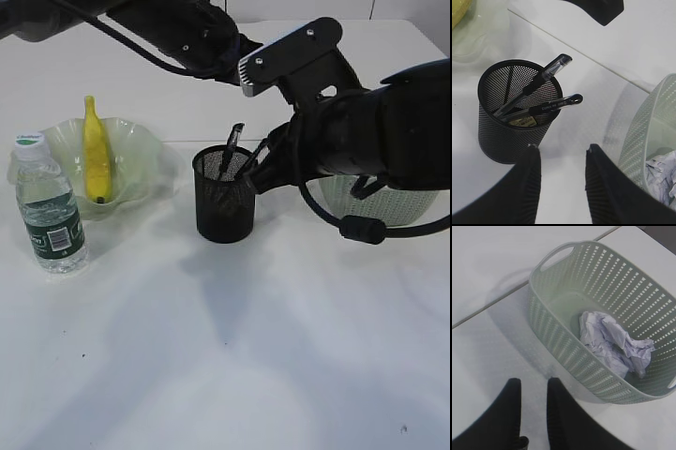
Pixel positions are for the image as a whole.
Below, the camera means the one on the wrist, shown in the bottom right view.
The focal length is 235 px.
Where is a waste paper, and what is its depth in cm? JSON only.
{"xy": [614, 346], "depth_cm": 34.4}
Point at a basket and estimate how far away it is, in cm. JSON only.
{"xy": [554, 328], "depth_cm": 27.6}
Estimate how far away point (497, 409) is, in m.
0.087
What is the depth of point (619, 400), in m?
0.278
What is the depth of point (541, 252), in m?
0.448
